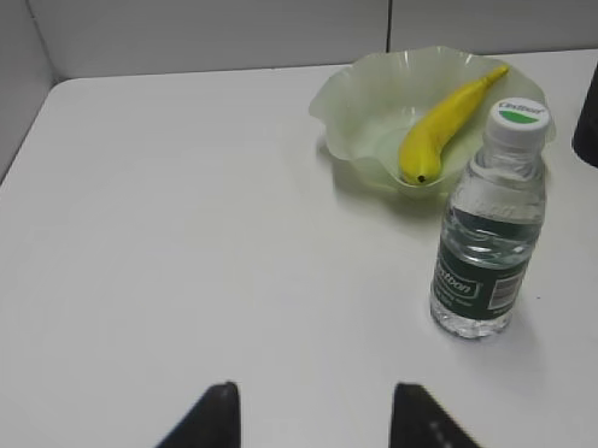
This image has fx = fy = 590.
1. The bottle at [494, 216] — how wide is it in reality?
The bottle at [494, 216]: about 2.2 inches.
